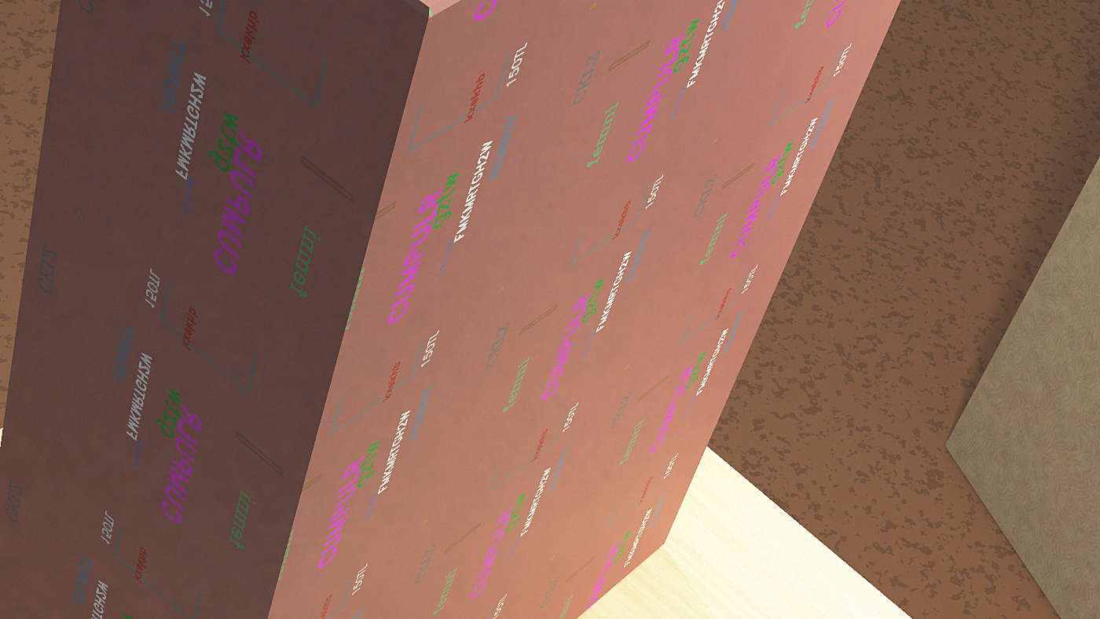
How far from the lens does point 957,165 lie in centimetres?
302.4

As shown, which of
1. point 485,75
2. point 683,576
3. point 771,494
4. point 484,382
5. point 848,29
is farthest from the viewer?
point 771,494

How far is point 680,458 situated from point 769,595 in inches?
2.03

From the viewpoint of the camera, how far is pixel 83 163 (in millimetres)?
374

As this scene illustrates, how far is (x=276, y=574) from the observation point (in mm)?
391

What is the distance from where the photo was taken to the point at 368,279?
0.348 metres

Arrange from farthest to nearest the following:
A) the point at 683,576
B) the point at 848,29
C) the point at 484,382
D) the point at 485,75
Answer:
the point at 683,576
the point at 848,29
the point at 484,382
the point at 485,75

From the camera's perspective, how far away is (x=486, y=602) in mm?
489

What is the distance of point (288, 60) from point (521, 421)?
0.396 ft

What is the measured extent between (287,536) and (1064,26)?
9.849 feet

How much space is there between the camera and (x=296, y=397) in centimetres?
36.7

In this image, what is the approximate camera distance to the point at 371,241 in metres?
0.341

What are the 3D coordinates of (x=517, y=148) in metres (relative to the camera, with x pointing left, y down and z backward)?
(0.005, -0.023, -0.361)

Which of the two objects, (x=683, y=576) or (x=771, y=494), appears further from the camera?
(x=771, y=494)

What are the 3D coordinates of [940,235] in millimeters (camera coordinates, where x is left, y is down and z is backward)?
(-451, -86, -2927)

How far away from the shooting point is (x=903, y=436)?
2684mm

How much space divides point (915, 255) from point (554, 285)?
8.261ft

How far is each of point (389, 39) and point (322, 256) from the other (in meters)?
0.041

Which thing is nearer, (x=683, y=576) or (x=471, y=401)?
(x=471, y=401)

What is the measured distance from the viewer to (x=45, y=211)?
1.266 feet

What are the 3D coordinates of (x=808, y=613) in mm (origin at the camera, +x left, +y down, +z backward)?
(-58, 68, -570)

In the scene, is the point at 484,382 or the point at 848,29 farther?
the point at 848,29

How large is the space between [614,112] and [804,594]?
8.59 inches
